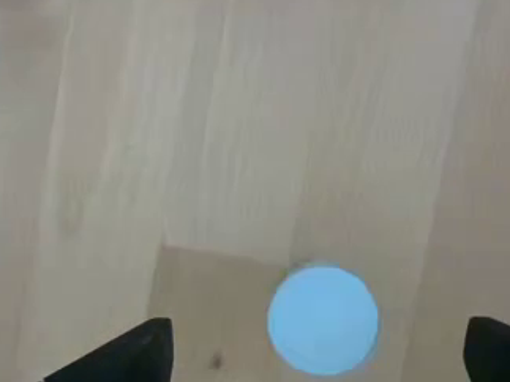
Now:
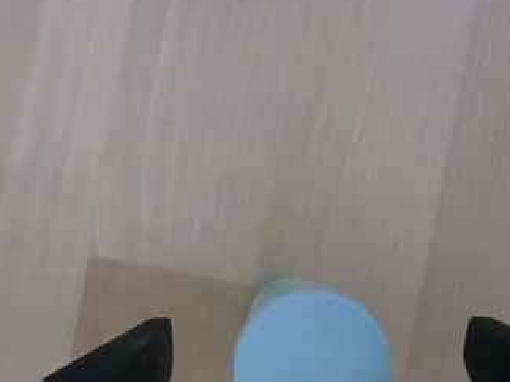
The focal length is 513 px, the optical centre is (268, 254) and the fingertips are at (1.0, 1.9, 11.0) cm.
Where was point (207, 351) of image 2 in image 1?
[249, 317]
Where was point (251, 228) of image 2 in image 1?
[285, 220]
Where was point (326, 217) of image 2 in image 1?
[345, 209]
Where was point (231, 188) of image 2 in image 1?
[270, 187]
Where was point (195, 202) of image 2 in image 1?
[241, 200]
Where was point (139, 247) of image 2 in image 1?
[199, 236]
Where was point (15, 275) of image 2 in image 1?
[103, 260]
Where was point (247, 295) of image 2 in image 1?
[280, 274]
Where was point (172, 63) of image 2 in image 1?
[224, 87]
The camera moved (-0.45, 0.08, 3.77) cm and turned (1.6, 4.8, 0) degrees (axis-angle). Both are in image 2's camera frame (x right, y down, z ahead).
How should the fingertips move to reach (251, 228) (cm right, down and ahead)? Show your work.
In image 1: (285, 220)
Lens distortion: small
Without the rotation = (285, 220) rotated by (-1.6, -4.8, 0) degrees = (242, 234)
Disparity in x = 242 - 251 = -9 px, too small to triangulate
Depth ≈ 14.3 cm
Right of the camera = (x - centre x) × depth / focal length = (251 - 268) × 14.3 / 513 = -0.5 cm
Down from the camera = (y - centre y) × depth / focal length = (228 - 254) × 14.3 / 513 = -0.7 cm
Offset = (right, down, depth) - fingertips = (-0.5, -0.7, 14.3) - (1.0, 1.9, 11.0) = (-1.5, -2.6, 3.3) cm
Is that point where the fingertips would close? no
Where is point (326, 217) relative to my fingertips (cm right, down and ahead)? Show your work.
In image 1: (345, 209)
Lens distortion: small
Without the rotation = (345, 209) rotated by (-1.6, -4.8, 0) degrees = (301, 224)
Disparity in x = 301 - 326 = -25 px
Pixels from centre = 301 - 268 = 33 px
Depth = (focal length × move right - pixels from centre × move ahead) / disparity = (513 × (-0.45) - 33 × 3.77) / (-25) = (-230.85 - 124.41) / (-25) = -355.26 / (-25) = 14.2 cm
Right of the camera = (x - centre x) × depth / focal length = (326 - 268) × 14.2 / 513 = 1.6 cm
Down from the camera = (y - centre y) × depth / focal length = (217 - 254) × 14.2 / 513 = -1.0 cm
Offset = (right, down, depth) - fingertips = (1.6, -1.0, 14.2) - (1.0, 1.9, 11.0) = (0.6, -2.9, 3.2) cm
Is that point where the fingertips would close? no
